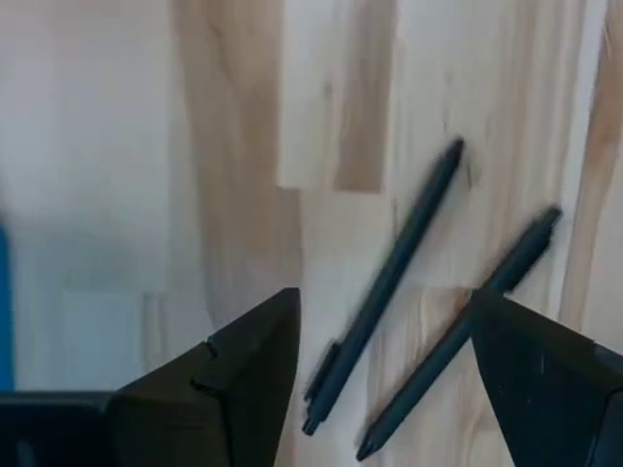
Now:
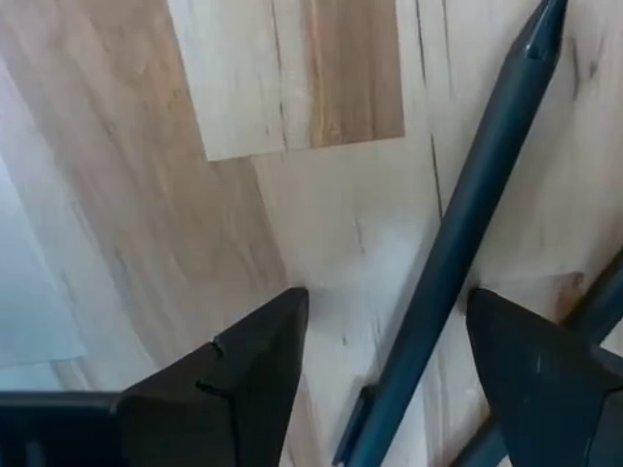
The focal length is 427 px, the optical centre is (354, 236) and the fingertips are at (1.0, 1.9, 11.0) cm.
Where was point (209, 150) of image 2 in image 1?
[279, 179]
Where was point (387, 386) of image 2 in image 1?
[346, 346]
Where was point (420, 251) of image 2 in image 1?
[380, 261]
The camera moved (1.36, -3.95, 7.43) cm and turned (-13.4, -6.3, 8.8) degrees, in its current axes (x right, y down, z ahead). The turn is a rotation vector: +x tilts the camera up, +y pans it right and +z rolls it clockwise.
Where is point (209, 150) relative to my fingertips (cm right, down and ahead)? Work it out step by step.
Same point in image 1: (279, 179)
Lens distortion: small
With the camera's turn undone = (279, 179) rotated by (13.4, 6.3, -8.8) degrees = (308, 83)
Shift in x = 308 − 209 = 99 px
Pixels from centre = 308 − 354 = -46 px
Depth = (focal length × move right − pixels from centre × move ahead) ÷ shift = (427 × 1.36 − (-46) × 7.43) ÷ 99 = (580.72 − (-341.78)) ÷ 99 = 922.5 ÷ 99 = 9.3 cm
Right of the camera = (x − centre x) × depth ÷ focal length = (209 − 354) × 9.3 ÷ 427 = -3.2 cm
Down from the camera = (y − centre y) × depth ÷ focal length = (150 − 236) × 9.3 ÷ 427 = -1.9 cm
From the fingertips = (right, down, depth) − fingertips = (-3.2, -1.9, 9.3) − (1.0, 1.9, 11.0) = (-4.2, -3.8, -1.7) cm
Between the fingers? no
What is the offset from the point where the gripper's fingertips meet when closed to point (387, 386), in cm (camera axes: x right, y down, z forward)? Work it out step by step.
Same point in image 1: (346, 346)
Lens distortion: small
With the camera's turn undone = (346, 346) rotated by (13.4, 6.3, -8.8) degrees = (402, 241)
Shift in y = 241 − 386 = -145 px
Pixels from centre = 241 − 236 = 5 px
Depth = (focal length × move down − pixels from centre × move ahead) ÷ shift = (427 × (-3.95) − 5 × 7.43) ÷ (-145) = (-1686.65 − 37.15) ÷ (-145) = -1723.8 ÷ (-145) = 11.9 cm
Right of the camera = (x − centre x) × depth ÷ focal length = (387 − 354) × 11.9 ÷ 427 = 0.9 cm
Down from the camera = (y − centre y) × depth ÷ focal length = (386 − 236) × 11.9 ÷ 427 = 4.2 cm
From the fingertips = (right, down, depth) − fingertips = (0.9, 4.2, 11.9) − (1.0, 1.9, 11.0) = (-0.1, 2.3, 0.9) cm
Between the fingers? no
